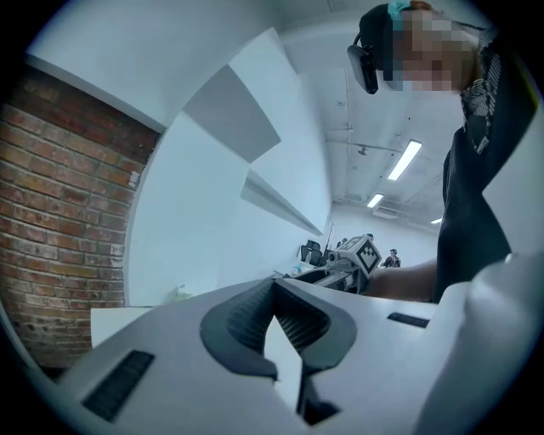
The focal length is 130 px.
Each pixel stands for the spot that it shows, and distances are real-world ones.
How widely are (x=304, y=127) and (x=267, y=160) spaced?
81.0 centimetres

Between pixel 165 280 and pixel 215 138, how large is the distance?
55.8 cm

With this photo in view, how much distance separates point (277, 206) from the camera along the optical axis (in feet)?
4.377

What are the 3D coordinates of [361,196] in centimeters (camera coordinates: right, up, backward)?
(310.7, 73.5, -384.1)

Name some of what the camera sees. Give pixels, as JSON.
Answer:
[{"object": "brick wall", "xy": [60, 228]}]

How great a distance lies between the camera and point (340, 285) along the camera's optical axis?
204 millimetres

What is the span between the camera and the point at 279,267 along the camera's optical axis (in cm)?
174.6

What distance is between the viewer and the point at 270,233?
4.330 ft

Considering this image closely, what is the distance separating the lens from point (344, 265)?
9.20 inches

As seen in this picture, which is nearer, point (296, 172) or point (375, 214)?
point (296, 172)

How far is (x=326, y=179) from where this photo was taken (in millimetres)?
2686

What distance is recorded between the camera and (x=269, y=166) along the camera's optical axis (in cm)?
78.4

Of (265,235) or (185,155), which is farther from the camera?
(265,235)

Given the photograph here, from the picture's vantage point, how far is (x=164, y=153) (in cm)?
29.5

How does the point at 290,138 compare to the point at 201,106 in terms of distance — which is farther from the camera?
the point at 290,138

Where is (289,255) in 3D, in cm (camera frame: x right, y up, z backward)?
(30.0, -59.9, -200.9)

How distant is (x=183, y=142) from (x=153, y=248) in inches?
13.94

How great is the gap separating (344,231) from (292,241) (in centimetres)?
320.7
